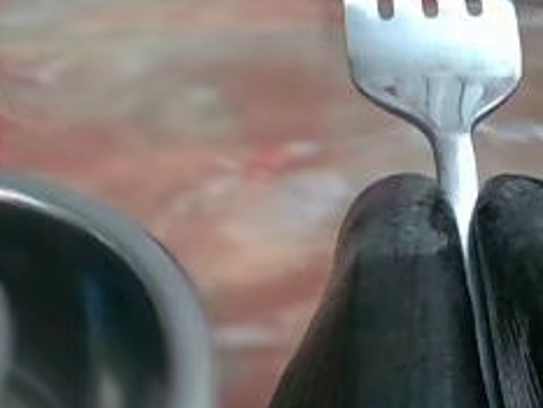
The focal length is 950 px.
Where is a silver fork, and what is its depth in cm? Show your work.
Location: (446, 68)
Edge pixels: (346, 22), (511, 3)
Apparent span = √((511 − 346)² + (22 − 3)²) = 166 px
Physical span ≈ 2.3 cm
Distance = focal length × physical span / apparent span = 950 × 2.3 / 166 = 13.2 cm
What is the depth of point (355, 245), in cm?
8.2
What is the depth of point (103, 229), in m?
0.23
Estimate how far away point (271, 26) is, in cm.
49.3
